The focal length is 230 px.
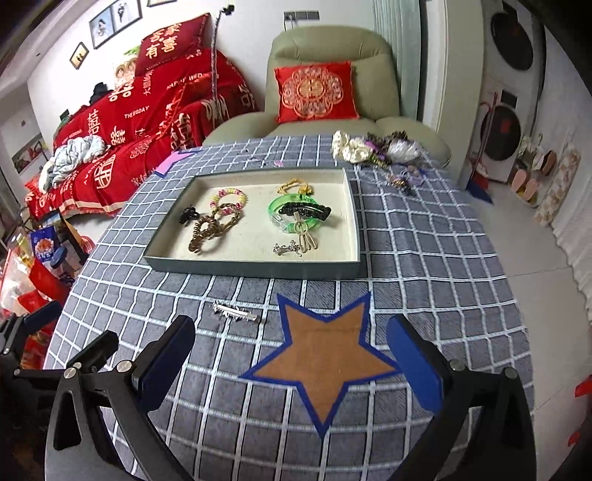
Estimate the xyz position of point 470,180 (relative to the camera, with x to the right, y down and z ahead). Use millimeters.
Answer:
(1261, -505, 1163)

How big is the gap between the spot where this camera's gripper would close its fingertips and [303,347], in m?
0.105

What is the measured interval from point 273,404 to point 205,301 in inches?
5.63

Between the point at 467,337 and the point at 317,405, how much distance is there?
0.184 metres

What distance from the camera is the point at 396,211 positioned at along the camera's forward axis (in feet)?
1.072

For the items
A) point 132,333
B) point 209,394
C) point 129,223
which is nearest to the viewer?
point 209,394

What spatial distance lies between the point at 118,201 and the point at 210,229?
4.607ft

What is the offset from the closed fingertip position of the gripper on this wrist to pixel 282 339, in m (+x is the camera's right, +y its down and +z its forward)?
(-0.008, 0.053, 0.094)

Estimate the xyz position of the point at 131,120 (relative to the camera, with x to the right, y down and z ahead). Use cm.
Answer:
(-130.4, -109.3, 129.9)

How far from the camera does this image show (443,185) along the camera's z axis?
377 mm

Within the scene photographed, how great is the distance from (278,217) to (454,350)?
11.14 inches

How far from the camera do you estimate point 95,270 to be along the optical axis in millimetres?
315

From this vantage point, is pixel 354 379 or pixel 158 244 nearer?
pixel 354 379

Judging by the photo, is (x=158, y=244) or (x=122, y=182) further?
(x=122, y=182)

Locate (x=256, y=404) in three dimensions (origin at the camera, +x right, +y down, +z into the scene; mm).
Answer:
(-32, 144, 180)

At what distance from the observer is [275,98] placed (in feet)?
3.422

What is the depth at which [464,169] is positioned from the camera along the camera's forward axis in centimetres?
111.4

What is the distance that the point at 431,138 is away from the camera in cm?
65.3

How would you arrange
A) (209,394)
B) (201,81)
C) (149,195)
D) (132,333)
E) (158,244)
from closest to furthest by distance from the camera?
(209,394)
(132,333)
(158,244)
(149,195)
(201,81)

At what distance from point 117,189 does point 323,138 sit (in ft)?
4.462

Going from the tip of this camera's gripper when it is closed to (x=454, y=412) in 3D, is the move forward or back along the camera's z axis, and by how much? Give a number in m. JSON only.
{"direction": "back", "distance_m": 0.088}

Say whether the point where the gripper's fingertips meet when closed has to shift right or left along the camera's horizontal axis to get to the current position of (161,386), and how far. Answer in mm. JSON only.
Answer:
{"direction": "left", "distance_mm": 51}

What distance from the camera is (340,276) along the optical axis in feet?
0.838

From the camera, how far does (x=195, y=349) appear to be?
0.721 ft

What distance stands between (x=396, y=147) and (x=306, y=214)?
280mm

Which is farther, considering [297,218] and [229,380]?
[297,218]

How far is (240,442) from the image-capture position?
0.504 ft
